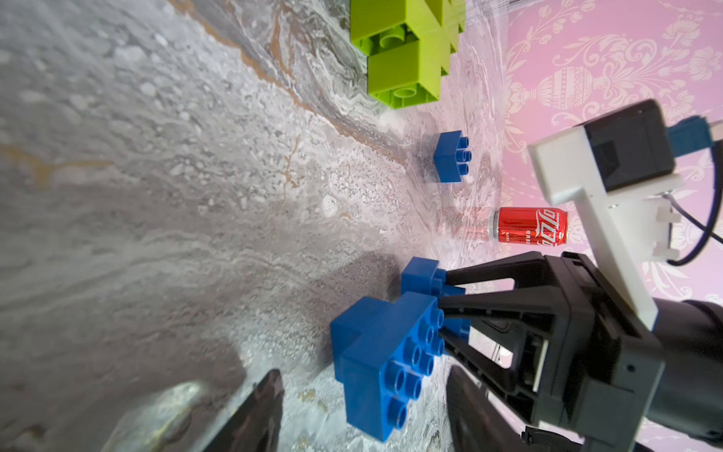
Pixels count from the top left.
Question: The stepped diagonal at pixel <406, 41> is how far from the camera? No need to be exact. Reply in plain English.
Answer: It's roughly 141 mm from the lens.

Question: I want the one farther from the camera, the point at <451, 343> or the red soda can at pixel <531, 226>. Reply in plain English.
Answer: The red soda can at pixel <531, 226> is further away.

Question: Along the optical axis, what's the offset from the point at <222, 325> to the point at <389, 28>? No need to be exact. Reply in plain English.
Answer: About 37 mm further away.

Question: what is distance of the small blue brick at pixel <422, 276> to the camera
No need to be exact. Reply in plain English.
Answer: 176 mm or so.

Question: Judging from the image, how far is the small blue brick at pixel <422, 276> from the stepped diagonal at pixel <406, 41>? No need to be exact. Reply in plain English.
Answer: Approximately 126 mm.

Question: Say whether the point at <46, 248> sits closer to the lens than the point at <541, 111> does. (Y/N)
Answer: Y

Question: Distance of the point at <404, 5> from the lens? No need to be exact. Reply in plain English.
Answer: Roughly 121 mm.

